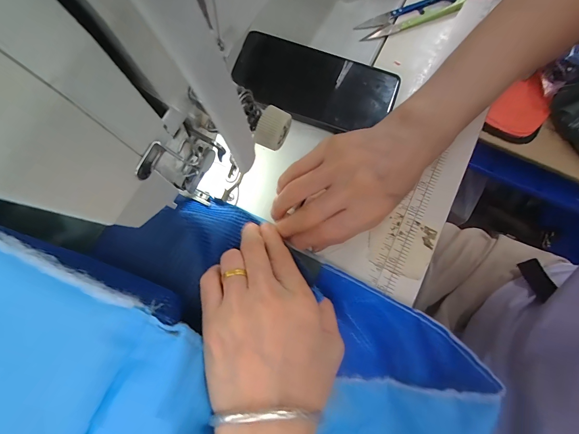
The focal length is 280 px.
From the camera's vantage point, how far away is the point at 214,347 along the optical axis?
0.175 metres

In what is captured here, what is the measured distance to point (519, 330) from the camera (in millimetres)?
334

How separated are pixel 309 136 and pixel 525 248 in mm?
412

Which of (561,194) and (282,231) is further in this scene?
(561,194)

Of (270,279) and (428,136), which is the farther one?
(428,136)

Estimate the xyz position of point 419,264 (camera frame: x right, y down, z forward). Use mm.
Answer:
(113, 41, 249)

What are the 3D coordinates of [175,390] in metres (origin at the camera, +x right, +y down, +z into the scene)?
(-0.064, 0.098, 0.161)

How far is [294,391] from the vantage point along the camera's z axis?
0.164 meters

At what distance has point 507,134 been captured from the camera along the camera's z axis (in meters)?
0.511

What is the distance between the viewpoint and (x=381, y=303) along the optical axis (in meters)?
0.229

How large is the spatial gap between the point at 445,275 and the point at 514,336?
10.3 cm

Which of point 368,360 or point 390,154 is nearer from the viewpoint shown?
point 390,154

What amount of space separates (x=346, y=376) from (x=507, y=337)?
240mm

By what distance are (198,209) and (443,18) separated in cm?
33.3

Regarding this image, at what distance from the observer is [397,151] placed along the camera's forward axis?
20.7 cm

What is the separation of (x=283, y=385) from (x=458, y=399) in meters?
0.127

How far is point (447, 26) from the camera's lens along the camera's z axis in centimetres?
30.2

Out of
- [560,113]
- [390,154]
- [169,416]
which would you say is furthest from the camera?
[560,113]

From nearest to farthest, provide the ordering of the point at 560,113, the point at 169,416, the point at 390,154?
the point at 169,416
the point at 390,154
the point at 560,113

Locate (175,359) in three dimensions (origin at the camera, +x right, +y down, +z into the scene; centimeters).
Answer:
(-6.6, 8.3, 16.5)

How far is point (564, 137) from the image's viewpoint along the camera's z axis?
0.518m

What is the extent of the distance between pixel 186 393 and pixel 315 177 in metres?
0.159

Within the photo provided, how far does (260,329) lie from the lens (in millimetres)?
171
